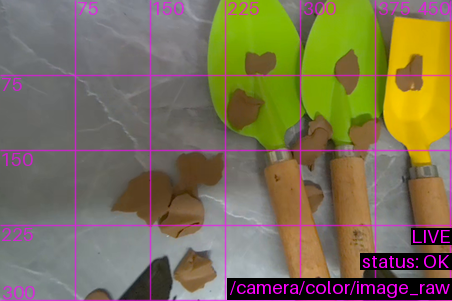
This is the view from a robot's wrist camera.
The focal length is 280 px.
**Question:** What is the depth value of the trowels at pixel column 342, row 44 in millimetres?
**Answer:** The camera is 207 millimetres from the trowels at pixel column 342, row 44.

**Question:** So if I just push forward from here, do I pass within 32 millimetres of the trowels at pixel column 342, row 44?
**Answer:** no

